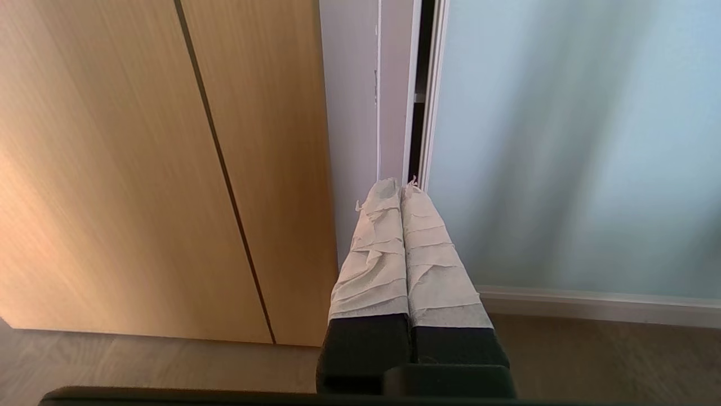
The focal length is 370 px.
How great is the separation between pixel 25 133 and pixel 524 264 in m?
1.024

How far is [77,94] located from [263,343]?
2.118 ft

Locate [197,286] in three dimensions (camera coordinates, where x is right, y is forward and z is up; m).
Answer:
(-0.352, 0.769, -0.169)

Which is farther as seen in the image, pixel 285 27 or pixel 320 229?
pixel 320 229

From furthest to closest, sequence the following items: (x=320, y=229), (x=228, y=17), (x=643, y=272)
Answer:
(x=643, y=272) → (x=320, y=229) → (x=228, y=17)

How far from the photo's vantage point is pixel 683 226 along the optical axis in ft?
2.579

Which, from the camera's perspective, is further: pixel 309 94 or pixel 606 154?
pixel 606 154

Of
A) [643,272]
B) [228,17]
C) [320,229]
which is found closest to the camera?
[228,17]

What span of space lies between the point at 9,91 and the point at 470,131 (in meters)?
0.734

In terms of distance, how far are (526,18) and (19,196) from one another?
93.2 centimetres

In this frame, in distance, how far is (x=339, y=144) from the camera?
68.6 cm

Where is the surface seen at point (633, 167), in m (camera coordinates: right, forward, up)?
(0.526, 0.711, 0.076)

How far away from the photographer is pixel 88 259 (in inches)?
29.72

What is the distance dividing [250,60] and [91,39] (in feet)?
0.681

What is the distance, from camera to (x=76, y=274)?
2.605ft

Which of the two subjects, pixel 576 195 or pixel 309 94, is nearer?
pixel 309 94

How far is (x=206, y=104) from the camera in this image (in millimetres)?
508

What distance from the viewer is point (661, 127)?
657 millimetres

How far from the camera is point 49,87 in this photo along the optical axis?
1.679 feet

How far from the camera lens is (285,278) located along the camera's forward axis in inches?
28.74

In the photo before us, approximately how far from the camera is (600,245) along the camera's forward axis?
844 mm

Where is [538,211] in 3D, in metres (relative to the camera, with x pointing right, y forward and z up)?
(0.381, 0.799, -0.012)

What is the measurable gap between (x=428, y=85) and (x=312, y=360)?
0.681m
